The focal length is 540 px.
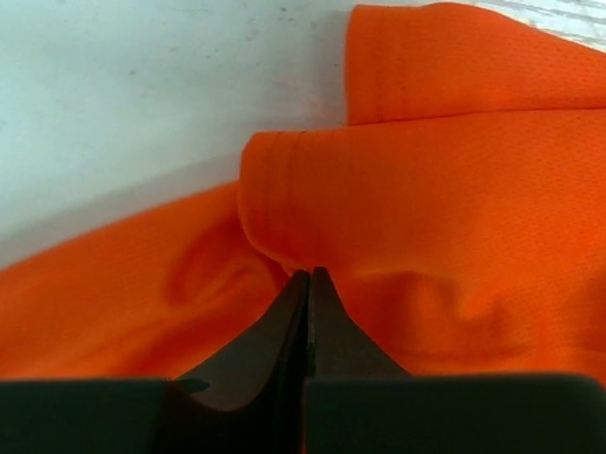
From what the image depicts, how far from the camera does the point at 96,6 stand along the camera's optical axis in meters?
0.16

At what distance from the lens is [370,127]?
135 mm

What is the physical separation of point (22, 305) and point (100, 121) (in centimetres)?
6.3

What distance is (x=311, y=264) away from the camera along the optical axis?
0.492 feet

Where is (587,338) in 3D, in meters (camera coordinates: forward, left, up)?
(0.135, -0.073, -0.029)

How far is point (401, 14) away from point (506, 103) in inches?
1.33

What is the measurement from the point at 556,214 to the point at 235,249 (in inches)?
3.50

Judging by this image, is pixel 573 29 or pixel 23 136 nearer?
pixel 573 29

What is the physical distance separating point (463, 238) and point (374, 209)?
0.076 feet

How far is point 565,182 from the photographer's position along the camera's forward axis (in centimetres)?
12.2

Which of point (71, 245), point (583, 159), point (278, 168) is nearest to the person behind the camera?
point (583, 159)

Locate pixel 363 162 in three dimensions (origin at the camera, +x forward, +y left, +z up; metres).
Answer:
(0.135, -0.015, 0.016)

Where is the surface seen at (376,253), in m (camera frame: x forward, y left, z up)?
(0.140, -0.019, -0.007)

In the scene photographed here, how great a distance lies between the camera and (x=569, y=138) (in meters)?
0.12

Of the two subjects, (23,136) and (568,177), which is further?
(23,136)

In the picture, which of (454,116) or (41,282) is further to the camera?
(41,282)

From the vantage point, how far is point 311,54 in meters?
0.15

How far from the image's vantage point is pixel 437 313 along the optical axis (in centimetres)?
14.4

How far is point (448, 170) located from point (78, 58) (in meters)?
0.12

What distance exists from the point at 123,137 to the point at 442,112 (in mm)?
101

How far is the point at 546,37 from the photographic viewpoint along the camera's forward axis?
12.4cm

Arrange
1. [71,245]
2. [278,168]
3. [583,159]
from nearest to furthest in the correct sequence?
[583,159], [278,168], [71,245]

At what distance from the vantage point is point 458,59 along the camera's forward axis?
12.5 centimetres
